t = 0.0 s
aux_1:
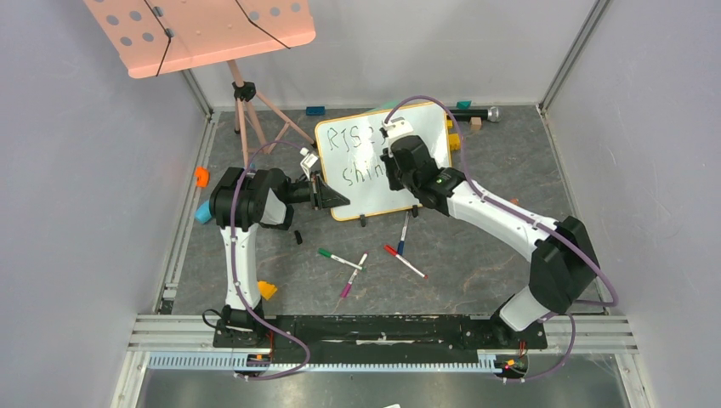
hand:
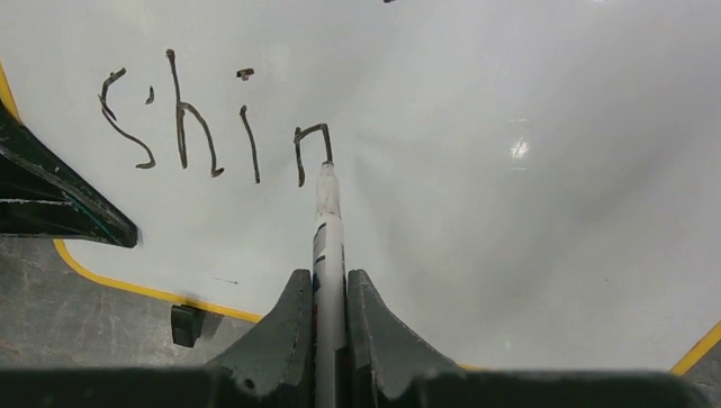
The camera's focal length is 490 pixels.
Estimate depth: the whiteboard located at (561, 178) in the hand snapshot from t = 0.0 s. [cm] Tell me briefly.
Estimated at 19.9 centimetres.
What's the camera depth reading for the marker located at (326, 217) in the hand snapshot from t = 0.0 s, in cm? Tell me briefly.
Roughly 15.8 centimetres from the viewpoint.
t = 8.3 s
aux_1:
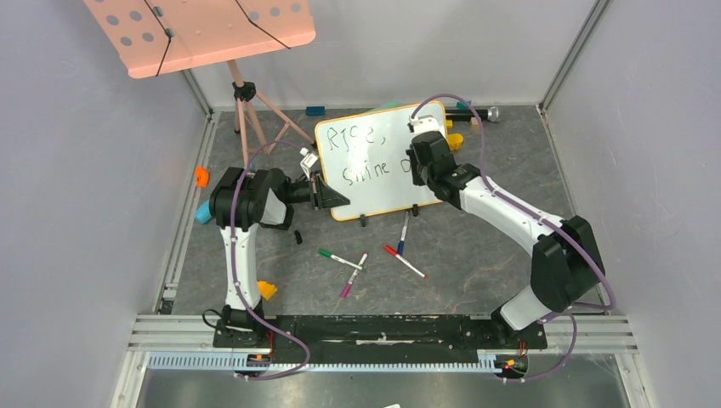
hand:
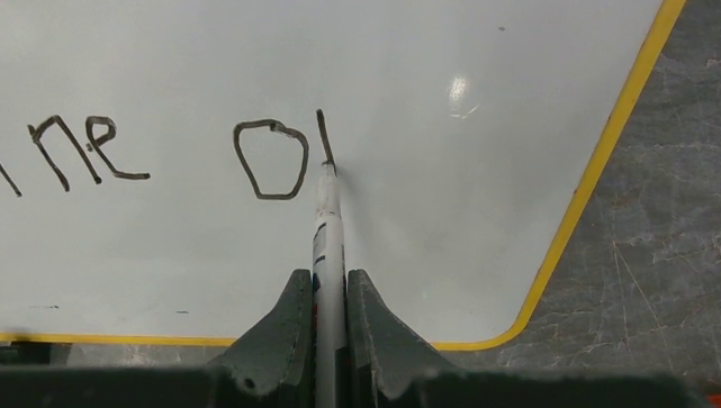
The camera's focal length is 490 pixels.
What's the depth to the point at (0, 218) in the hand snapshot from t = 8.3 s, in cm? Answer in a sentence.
The camera is 19.3 centimetres from the point at (0, 218) in the hand snapshot from t = 8.3 s.
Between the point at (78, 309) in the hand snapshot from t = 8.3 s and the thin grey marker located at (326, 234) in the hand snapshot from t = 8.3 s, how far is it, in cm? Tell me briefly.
About 15.7 centimetres apart.
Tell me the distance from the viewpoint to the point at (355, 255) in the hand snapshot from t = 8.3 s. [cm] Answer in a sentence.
The camera is 21.5 centimetres from the point at (355, 255) in the hand snapshot from t = 8.3 s.
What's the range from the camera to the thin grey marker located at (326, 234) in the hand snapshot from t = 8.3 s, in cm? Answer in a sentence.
Its depth is about 15.2 centimetres.
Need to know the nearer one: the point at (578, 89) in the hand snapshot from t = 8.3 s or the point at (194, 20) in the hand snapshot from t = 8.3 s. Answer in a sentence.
The point at (194, 20) in the hand snapshot from t = 8.3 s is closest.
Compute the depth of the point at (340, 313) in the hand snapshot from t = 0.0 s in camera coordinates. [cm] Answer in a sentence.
It's about 11.7 centimetres away.
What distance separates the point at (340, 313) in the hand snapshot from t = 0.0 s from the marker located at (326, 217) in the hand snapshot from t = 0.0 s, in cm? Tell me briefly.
About 4.7 centimetres apart.
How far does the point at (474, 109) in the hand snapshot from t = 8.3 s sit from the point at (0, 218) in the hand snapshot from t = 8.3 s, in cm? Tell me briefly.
Looks like 19.4 centimetres.
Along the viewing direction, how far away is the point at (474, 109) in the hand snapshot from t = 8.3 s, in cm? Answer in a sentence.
Its depth is about 17.2 centimetres.
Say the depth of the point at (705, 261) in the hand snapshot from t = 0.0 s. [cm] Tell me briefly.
Estimated at 21.2 centimetres.
